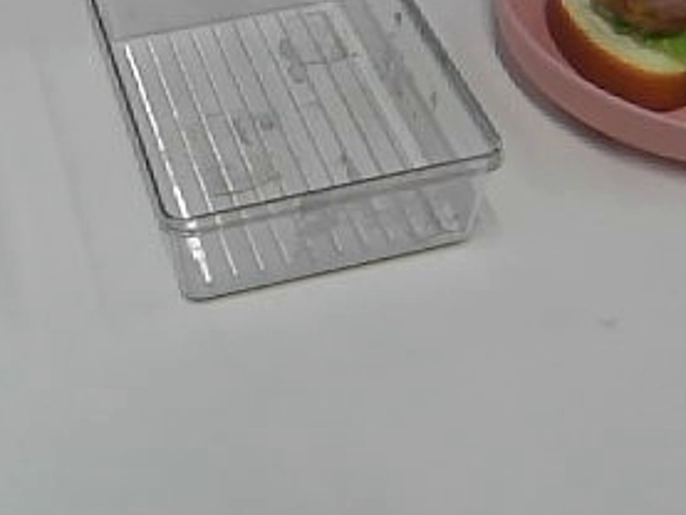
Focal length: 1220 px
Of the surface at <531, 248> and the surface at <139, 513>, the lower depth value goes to the surface at <139, 513>.
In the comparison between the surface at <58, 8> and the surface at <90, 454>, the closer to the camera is the surface at <90, 454>.
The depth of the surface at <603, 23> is 566 mm.
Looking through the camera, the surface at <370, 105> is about 557 mm away.
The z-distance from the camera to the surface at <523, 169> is 532 mm.
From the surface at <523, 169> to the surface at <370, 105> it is 76 mm.
